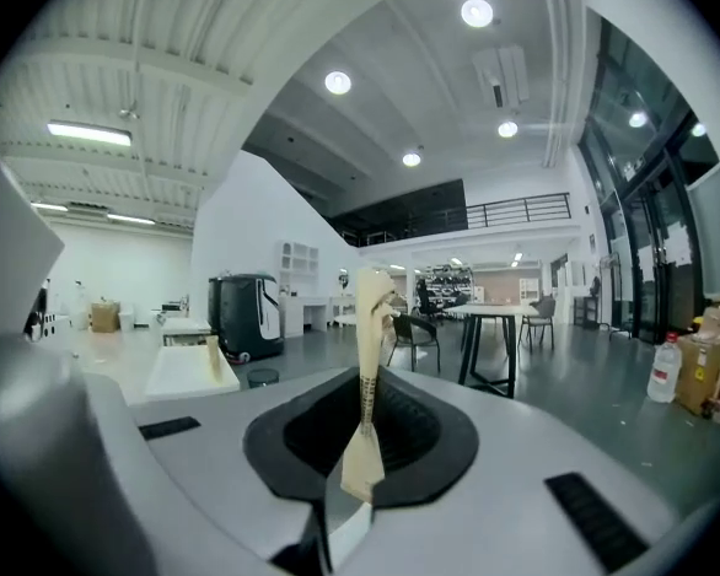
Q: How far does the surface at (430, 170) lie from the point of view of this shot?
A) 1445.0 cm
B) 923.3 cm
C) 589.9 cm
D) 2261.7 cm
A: C) 589.9 cm
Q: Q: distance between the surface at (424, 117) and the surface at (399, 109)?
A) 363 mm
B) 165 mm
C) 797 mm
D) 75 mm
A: C) 797 mm
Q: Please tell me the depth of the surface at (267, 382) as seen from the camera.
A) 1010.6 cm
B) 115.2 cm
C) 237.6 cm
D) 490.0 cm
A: B) 115.2 cm
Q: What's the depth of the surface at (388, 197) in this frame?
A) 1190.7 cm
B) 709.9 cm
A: B) 709.9 cm
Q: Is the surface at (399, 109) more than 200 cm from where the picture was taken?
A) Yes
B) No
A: A) Yes
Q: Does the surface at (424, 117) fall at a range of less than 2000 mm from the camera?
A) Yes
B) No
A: B) No
